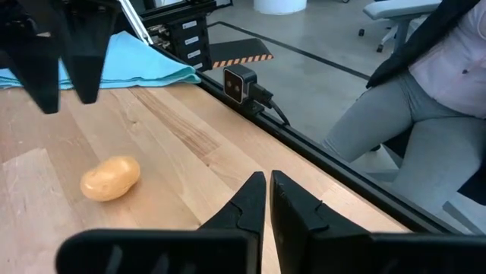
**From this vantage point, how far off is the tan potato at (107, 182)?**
24.1 centimeters from the camera.

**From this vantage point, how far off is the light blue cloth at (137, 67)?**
46.5 centimeters from the camera.

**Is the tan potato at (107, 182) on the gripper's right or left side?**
Going by the photo, left.

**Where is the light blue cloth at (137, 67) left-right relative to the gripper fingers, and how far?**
Approximately 21.6 centimeters left.

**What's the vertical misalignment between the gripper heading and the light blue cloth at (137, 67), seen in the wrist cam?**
Looks like 2.6 centimeters up.

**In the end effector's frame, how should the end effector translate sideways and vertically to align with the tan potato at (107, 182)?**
It's 14.6 centimeters left and 6.6 centimeters down in the gripper's frame.

